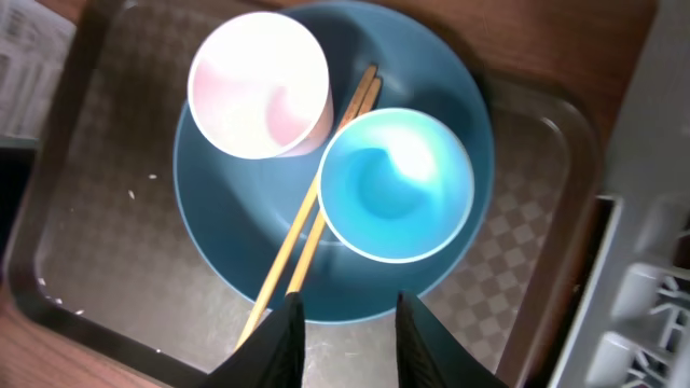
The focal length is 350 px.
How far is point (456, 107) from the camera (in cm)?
22.4
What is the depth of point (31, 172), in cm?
29.0
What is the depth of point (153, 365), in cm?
27.8
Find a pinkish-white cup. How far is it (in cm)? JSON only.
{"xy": [257, 82], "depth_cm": 23.4}
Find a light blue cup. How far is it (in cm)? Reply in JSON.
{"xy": [396, 184], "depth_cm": 25.6}
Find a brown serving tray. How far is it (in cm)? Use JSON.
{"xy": [113, 281], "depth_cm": 29.0}
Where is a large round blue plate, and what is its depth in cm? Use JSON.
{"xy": [240, 195], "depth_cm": 26.8}
